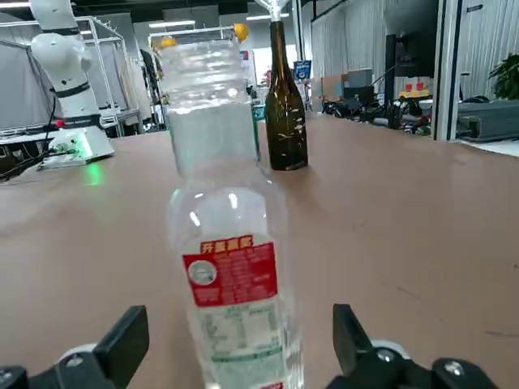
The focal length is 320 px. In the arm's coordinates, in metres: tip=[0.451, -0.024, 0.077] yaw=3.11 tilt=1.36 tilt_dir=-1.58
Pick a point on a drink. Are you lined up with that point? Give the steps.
Drink: pixel (231, 244)
Going straight down, the gripper lands at: (243, 305)
Offset right in the picture ≈ 0.000 m
Offset up in the picture ≈ -0.009 m, ignoring height (the point only appears above the landing spot because of the viewpoint)
Picture right, in the arm's axes = (cos(yaw), sin(yaw)) = (cos(3.11), sin(3.11)) = (-1.000, 0.032)
Picture up, in the arm's axes = (-sin(yaw), cos(yaw)) = (-0.032, -1.000)
Move = offset right × picture right + offset up × picture up = 0.000 × (-1.000, 0.032) + (-0.009) × (-0.032, -1.000) = (0.000, 0.009) m
New position = tip + move = (0.451, -0.024) + (0.000, 0.009) = (0.451, -0.015) m
Length of the move = √(0.000² + 0.009²) = 0.009 m
Lined up (within 0.02 m)? 0.009 < 0.02, so yes
